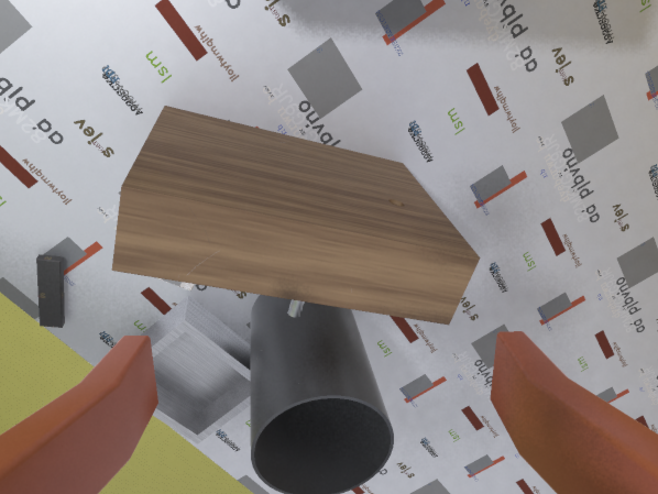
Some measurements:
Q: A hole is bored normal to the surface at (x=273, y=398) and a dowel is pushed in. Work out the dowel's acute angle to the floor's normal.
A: 89°
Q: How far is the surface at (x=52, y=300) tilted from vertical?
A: 90°
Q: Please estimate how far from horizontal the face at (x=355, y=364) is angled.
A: 89°
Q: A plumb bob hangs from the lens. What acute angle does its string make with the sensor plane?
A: 61°
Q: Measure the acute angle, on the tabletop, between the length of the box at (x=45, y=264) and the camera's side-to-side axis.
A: 78°
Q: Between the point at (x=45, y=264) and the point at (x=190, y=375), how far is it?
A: 15.5 cm
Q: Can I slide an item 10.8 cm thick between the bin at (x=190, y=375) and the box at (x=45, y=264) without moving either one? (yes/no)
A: no
